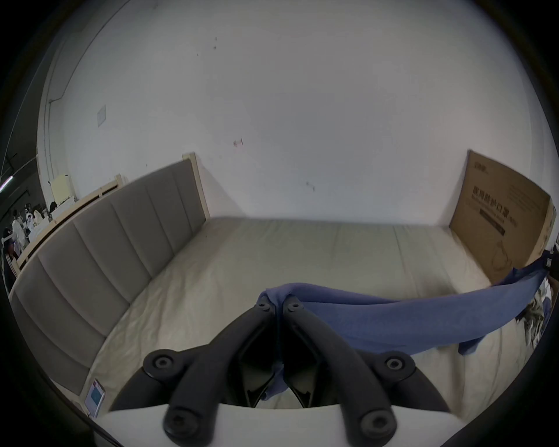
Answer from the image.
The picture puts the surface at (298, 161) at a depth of 28.2 inches.
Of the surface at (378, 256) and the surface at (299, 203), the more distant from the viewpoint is the surface at (299, 203).
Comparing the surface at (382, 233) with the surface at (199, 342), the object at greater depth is the surface at (382, 233).
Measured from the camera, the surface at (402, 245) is 23.2 inches away.
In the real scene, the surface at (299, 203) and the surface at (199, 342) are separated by 28.1 inches, point to point.
